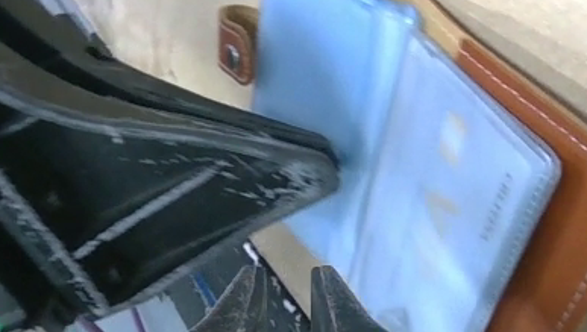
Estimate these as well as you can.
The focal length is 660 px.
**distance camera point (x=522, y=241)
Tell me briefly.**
The camera depth at point (x=522, y=241) is 13.7 cm.

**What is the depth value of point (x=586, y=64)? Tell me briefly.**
The photo places point (x=586, y=64) at a depth of 13.7 cm.

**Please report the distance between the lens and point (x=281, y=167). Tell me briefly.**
The distance from the camera to point (x=281, y=167) is 19.1 cm.

